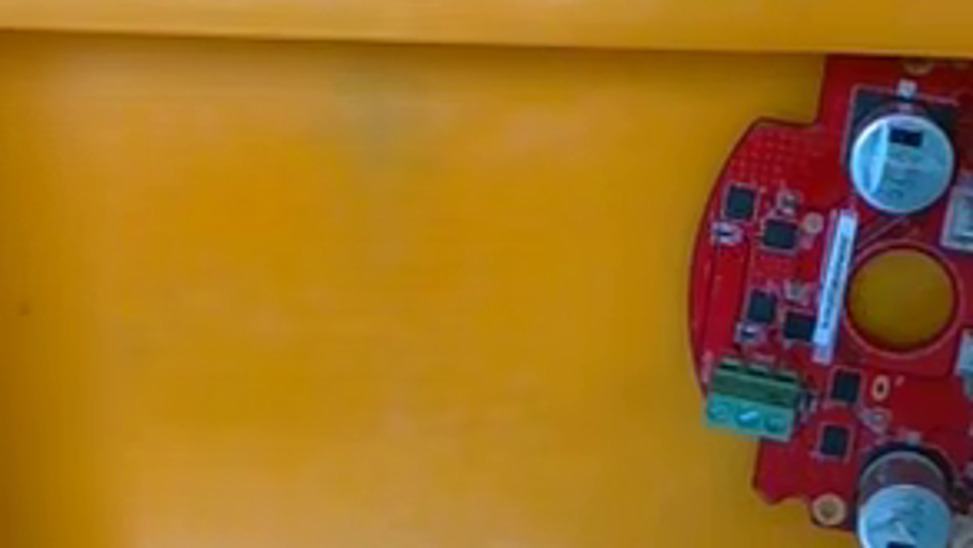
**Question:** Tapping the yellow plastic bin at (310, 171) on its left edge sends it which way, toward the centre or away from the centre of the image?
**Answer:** Toward the centre

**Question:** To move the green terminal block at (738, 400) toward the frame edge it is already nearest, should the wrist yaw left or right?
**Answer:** Left

